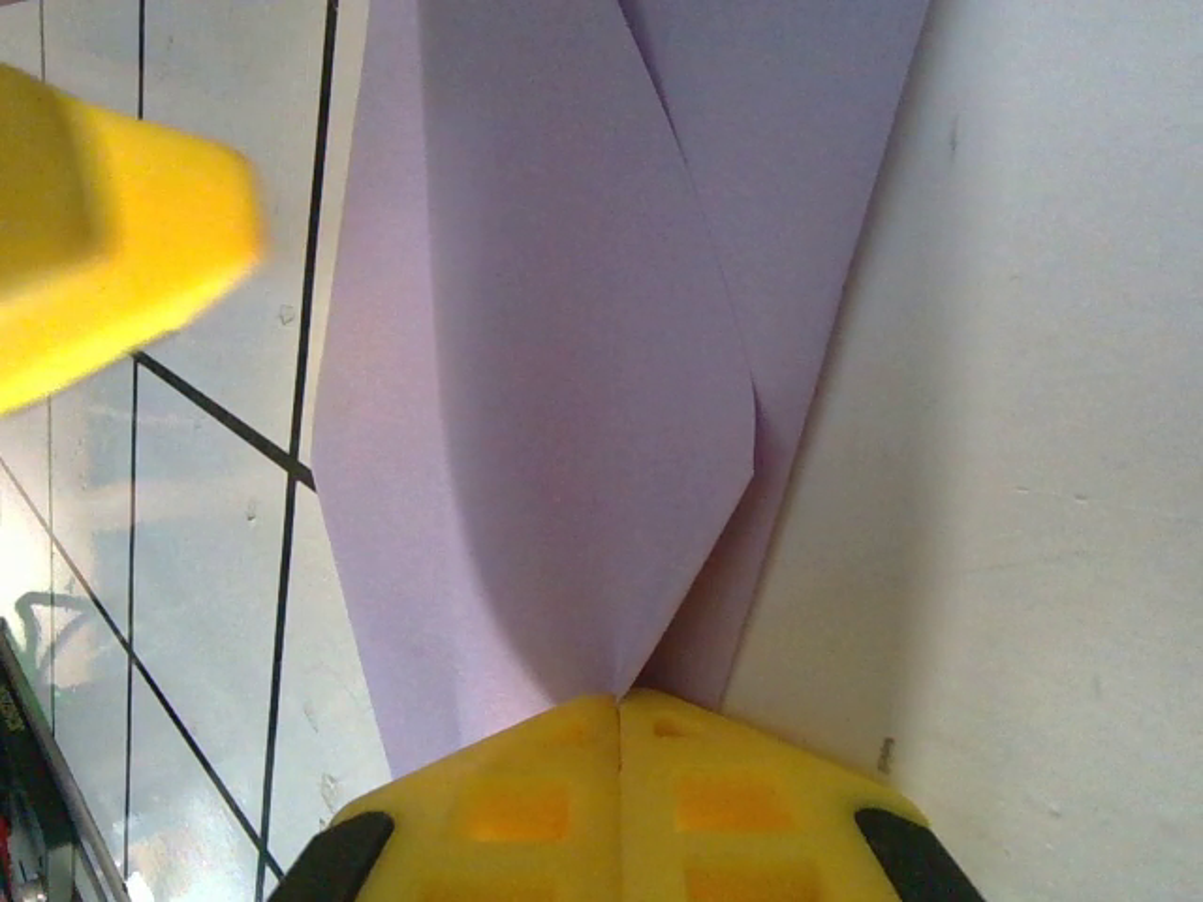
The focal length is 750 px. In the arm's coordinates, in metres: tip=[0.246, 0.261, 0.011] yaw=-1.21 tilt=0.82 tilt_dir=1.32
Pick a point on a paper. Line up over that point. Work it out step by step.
Paper: pixel (578, 271)
Where the gripper would land: (633, 725)
Gap right in the image ≈ -0.006 m
Gap up in the image ≈ 0.059 m
Image right, in the arm's axes = (cos(yaw), sin(yaw)) = (cos(-1.21), sin(-1.21)) = (0.353, -0.936)
Image up, in the arm's axes = (-sin(yaw), cos(yaw)) = (0.936, 0.353)
Move = gap right * image right + gap up * image up = -0.006 * (0.353, -0.936) + 0.059 * (0.936, 0.353) = (0.053, 0.026) m
Goal = tip + move = (0.246, 0.261) + (0.053, 0.026) = (0.299, 0.287) m
Distance to move = sqrt(0.053^2 + 0.026^2) = 0.059 m
Already lined up (within 0.02 m)? 0.059 >= 0.02, so no
